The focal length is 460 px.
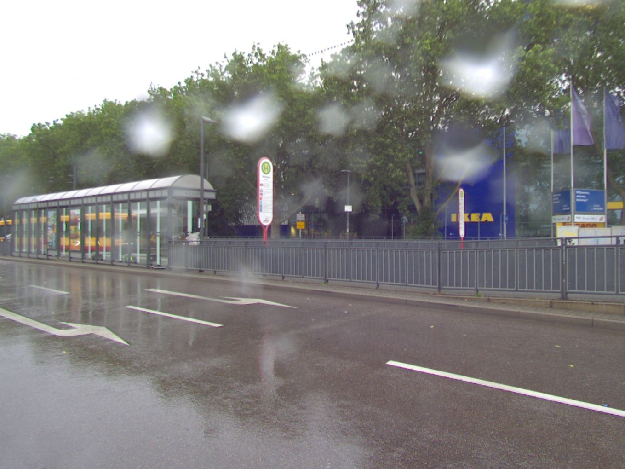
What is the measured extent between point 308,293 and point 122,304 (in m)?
11.8

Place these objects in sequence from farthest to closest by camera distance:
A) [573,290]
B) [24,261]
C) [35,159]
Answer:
[35,159]
[24,261]
[573,290]

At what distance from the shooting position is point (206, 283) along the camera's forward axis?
12.4 metres

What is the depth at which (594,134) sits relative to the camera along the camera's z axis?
32474 millimetres

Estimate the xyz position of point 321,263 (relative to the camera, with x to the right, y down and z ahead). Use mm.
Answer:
(219, 657, 10523)

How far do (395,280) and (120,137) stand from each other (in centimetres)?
5089

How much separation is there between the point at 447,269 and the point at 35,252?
22.4 metres

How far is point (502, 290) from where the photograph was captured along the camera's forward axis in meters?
7.65

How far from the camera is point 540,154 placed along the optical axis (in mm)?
34204

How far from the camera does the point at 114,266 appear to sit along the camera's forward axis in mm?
17858

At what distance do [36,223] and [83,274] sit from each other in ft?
29.7

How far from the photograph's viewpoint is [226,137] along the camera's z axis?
40.7 m

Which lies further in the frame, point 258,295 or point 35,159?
point 35,159

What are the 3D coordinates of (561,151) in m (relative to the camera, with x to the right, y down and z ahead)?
(17.58, -5.67, 31.53)

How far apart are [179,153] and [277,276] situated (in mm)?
33062

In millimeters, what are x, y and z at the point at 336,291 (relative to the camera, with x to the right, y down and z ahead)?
(518, 1145, 9499)

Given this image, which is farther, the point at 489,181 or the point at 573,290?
the point at 489,181

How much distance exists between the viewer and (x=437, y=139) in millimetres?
37634

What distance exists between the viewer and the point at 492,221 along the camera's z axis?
56.9 meters

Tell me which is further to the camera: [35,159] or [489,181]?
[35,159]

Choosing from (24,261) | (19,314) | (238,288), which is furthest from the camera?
(24,261)

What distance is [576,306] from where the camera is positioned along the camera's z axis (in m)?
6.80

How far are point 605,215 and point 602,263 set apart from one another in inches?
1081
